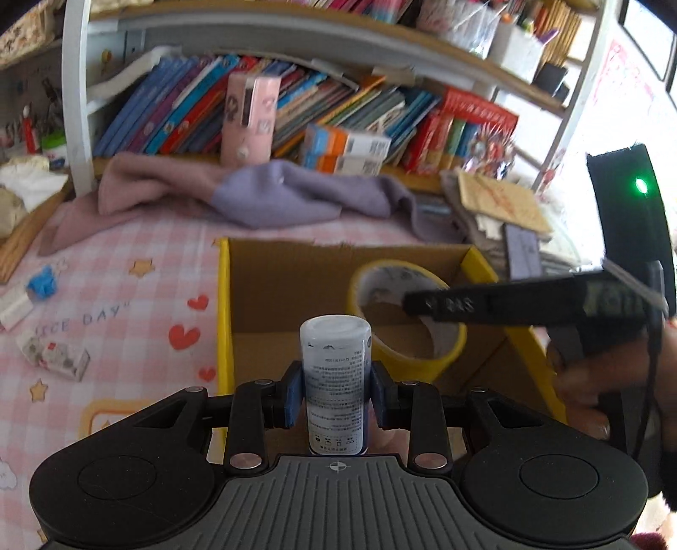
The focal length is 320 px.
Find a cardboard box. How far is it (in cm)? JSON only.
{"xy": [271, 288], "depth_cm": 26.9}
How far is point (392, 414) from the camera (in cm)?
9.6
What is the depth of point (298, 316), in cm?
30.6
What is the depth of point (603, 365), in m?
0.110
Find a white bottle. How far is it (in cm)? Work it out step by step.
Pixel: (335, 381)
Endpoints: (304, 385), (365, 385)
Apparent span = 365 - 304 = 61 px
Physical span ~ 2.5 cm
Distance = focal length * physical span / apparent span = 320 * 2.5 / 61 = 13.1 cm
